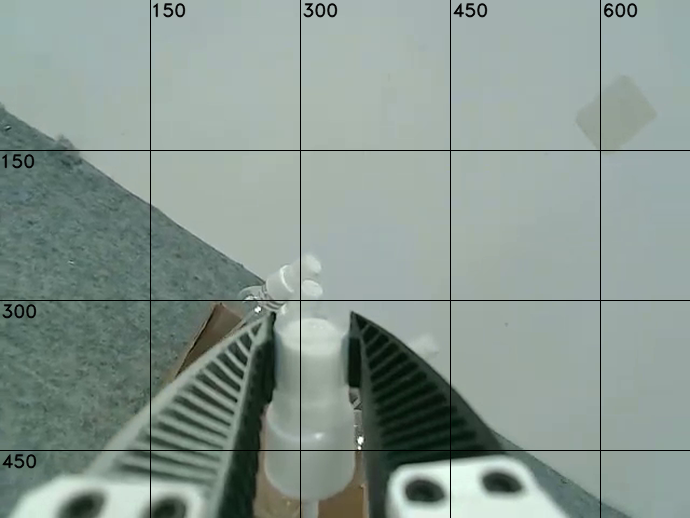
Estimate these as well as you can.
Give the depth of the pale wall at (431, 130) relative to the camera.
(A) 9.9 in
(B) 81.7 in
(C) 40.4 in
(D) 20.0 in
D
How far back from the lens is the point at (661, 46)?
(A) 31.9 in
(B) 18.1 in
B
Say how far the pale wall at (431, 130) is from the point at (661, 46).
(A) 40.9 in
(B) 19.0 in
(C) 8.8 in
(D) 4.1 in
C
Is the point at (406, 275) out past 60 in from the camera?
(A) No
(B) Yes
A
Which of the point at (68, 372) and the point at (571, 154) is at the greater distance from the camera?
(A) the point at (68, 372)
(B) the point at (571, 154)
B
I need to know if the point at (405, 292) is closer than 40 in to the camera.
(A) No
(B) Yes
B
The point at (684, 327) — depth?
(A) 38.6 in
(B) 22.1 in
B
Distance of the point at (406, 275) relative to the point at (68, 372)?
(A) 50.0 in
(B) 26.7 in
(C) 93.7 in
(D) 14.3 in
D
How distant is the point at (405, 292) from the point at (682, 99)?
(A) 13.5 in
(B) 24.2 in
A
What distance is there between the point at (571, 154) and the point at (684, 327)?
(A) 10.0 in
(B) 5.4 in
A
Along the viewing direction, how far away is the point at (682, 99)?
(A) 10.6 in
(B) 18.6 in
B
